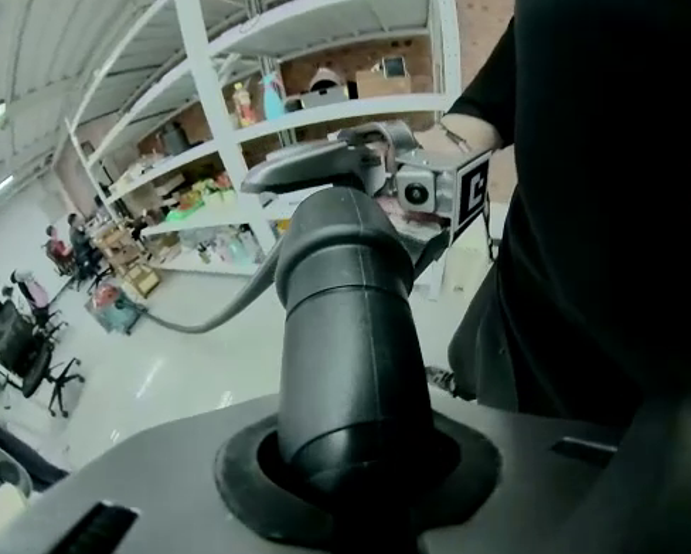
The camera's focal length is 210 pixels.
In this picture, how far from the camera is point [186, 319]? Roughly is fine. approximately 151cm
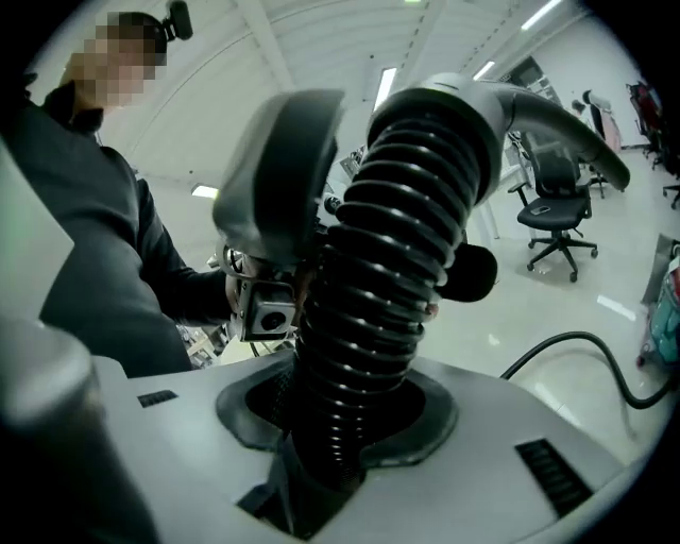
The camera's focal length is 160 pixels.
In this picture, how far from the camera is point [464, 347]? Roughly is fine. approximately 83cm
